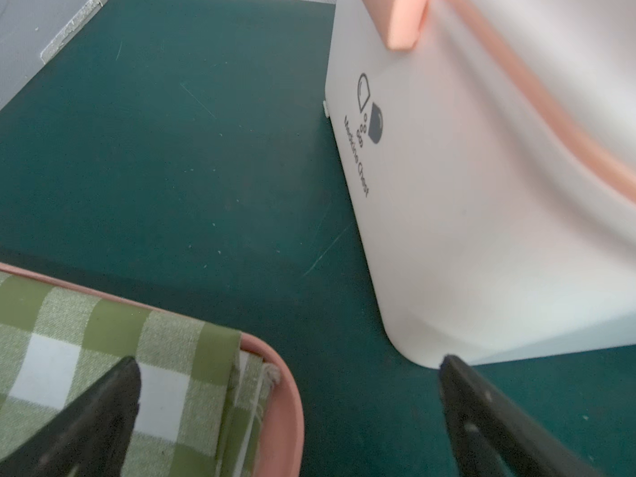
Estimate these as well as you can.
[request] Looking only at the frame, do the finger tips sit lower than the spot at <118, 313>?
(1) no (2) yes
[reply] 2
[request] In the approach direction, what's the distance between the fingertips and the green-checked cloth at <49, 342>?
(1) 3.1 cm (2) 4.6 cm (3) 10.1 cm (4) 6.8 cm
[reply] 1
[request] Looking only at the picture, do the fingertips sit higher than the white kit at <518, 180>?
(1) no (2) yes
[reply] 1
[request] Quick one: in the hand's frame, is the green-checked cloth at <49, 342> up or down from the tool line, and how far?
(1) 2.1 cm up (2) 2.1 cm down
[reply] 2
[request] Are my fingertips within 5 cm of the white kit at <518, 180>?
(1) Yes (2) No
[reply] 2
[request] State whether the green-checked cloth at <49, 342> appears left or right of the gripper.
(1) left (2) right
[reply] 1
